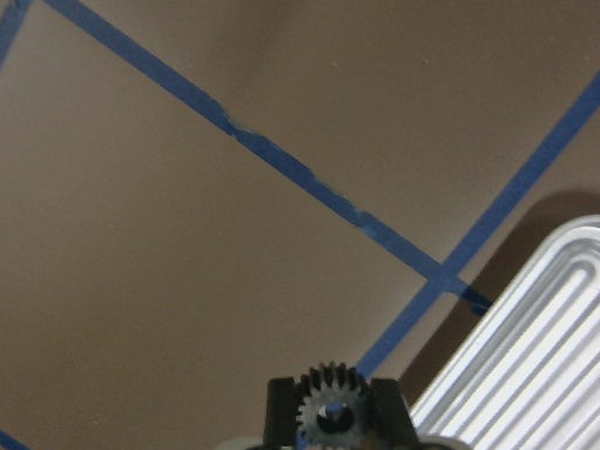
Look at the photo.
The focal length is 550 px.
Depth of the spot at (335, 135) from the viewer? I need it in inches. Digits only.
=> 10.2
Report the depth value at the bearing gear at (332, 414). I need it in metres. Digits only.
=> 0.143
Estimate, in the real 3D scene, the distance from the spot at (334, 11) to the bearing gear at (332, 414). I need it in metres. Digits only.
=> 0.176
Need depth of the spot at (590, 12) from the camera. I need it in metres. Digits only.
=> 0.233
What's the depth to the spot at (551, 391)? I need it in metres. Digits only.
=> 0.282
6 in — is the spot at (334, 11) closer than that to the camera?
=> no
